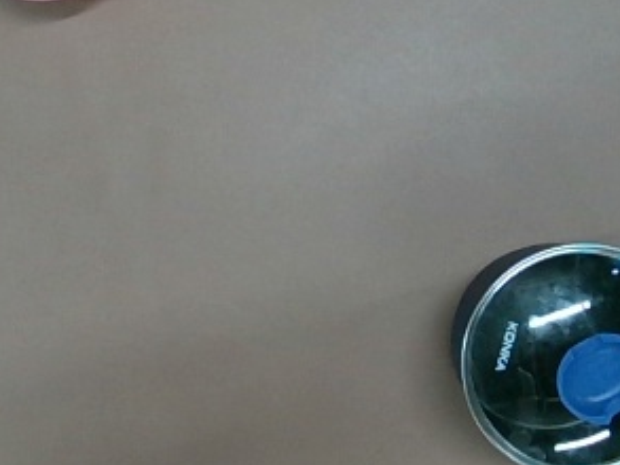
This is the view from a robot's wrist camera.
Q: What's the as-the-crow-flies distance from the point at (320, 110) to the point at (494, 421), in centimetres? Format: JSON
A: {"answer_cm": 27.4}
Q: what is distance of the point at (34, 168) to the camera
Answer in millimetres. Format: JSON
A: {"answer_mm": 672}
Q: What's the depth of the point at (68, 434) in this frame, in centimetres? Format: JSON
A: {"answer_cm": 68.5}
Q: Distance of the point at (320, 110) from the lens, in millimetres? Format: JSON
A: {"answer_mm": 665}
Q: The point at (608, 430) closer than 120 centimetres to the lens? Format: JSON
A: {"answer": true}
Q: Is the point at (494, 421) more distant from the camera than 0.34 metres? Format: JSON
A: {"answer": true}
